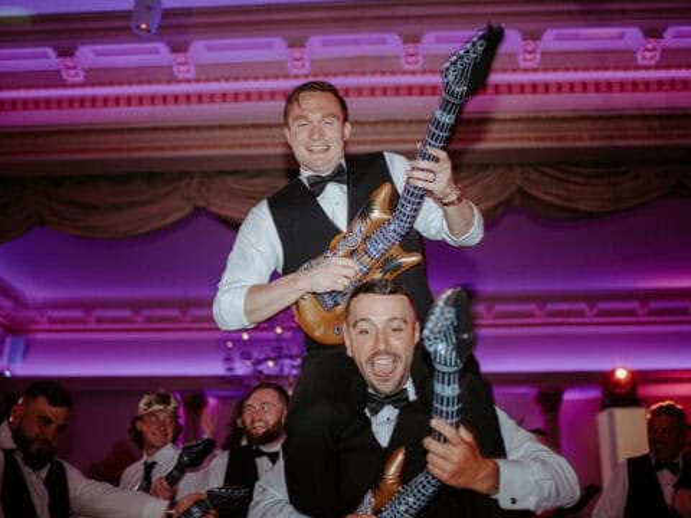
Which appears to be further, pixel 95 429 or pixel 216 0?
pixel 95 429

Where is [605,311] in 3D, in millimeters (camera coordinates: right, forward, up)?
(3874, 12565, -783)

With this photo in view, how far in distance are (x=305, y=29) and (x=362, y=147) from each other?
40.8 inches

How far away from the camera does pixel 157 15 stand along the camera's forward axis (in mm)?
5858

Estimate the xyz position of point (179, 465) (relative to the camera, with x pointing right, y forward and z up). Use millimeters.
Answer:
(-769, 3925, -955)

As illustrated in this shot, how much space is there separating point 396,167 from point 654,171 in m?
4.66

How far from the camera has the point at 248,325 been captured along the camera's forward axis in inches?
107

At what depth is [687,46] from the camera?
6.61 meters

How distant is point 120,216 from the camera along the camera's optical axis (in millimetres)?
7116

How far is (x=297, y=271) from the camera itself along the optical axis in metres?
2.70

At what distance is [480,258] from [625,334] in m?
3.17

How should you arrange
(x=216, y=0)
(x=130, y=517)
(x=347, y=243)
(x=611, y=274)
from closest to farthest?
(x=347, y=243) < (x=130, y=517) < (x=216, y=0) < (x=611, y=274)

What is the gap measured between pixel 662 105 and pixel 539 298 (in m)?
5.96

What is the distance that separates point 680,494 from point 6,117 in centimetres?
601

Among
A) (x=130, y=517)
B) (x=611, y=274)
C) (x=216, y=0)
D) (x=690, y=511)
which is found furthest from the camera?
(x=611, y=274)

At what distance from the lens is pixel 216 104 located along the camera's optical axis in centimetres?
691

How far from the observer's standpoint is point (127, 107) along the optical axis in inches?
275

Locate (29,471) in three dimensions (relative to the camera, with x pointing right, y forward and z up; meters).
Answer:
(-1.65, 4.45, -1.11)

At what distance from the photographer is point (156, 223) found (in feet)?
23.1

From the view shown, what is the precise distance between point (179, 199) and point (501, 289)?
638 centimetres

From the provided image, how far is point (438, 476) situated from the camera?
183 centimetres

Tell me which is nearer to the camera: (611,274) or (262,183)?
(262,183)

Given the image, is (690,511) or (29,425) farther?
(29,425)
